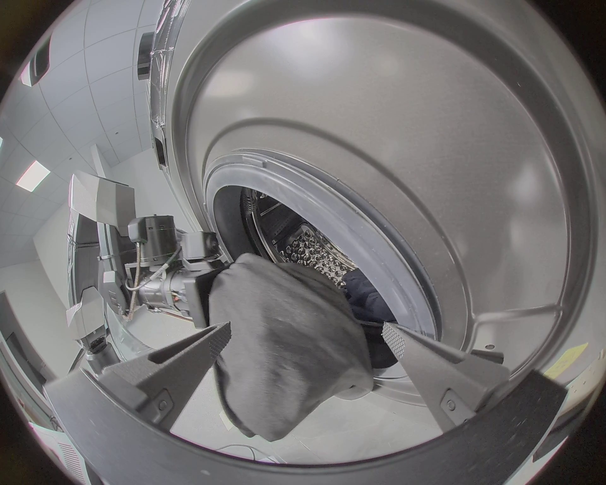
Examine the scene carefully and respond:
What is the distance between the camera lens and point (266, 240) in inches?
13.71

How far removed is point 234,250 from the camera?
282mm

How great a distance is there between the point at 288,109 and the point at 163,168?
39.0 centimetres

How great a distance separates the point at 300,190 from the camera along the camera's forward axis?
0.072m

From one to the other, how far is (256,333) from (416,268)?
0.103 meters

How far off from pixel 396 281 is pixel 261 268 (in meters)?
0.106

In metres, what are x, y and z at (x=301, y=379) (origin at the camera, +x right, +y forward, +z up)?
(-0.001, 0.087, -0.090)

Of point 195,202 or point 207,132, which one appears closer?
point 207,132

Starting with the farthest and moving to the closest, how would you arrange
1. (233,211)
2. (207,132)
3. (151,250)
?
(233,211)
(151,250)
(207,132)

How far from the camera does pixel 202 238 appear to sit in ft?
0.520

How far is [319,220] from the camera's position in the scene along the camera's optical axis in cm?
7.4

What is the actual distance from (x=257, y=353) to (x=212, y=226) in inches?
7.96

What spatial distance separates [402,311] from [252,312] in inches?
3.82

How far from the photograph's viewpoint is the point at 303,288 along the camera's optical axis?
123 mm

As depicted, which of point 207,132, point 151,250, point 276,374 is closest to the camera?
point 276,374

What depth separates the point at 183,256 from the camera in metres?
0.164

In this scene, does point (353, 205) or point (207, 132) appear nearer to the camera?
point (353, 205)

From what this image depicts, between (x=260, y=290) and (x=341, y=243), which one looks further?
(x=260, y=290)

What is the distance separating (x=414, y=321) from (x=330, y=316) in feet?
0.197

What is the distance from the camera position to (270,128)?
0.071 meters

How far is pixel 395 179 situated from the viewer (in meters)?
0.049

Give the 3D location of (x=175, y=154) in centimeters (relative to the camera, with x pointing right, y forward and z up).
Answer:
(-16.3, 16.3, 11.3)

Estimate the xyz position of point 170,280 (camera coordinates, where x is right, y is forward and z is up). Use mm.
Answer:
(-146, 149, -43)
